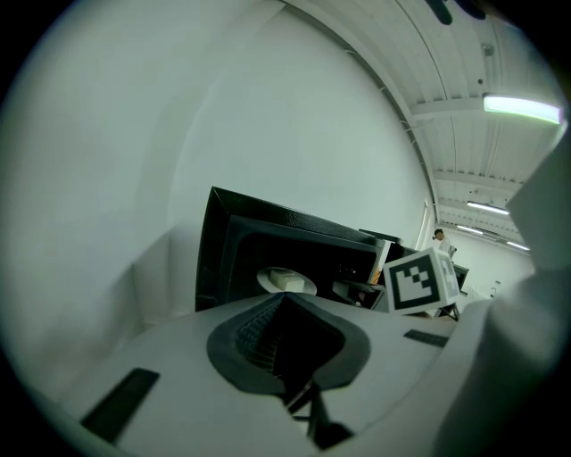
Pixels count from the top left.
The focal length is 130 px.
Tell me the distance between the camera and the white plate located at (x=269, y=282).
A. 101 millimeters
B. 295 millimeters
C. 145 millimeters
D. 207 millimeters
B
The spot at (x=297, y=284) or the spot at (x=174, y=178), farther from camera?
A. the spot at (x=174, y=178)
B. the spot at (x=297, y=284)
A
How far would I have to move to get from the white plate located at (x=269, y=282) to the spot at (x=191, y=296) in a straight line?
A. 319 millimeters
B. 486 millimeters
B
Can you tell how far the spot at (x=381, y=198) is from the camera?
A. 639 millimeters
B. 1088 millimeters
B
What distance separates the spot at (x=181, y=131) from the camera?
A. 260 millimeters
B. 179 millimeters
C. 124 millimeters
D. 376 millimeters
D
Identify the one closer to the camera: the spot at (x=191, y=296) or the spot at (x=207, y=294).
A. the spot at (x=207, y=294)
B. the spot at (x=191, y=296)
A
Is the spot at (x=189, y=203) less than 800 millimeters from the camera?
A. No
B. Yes
B
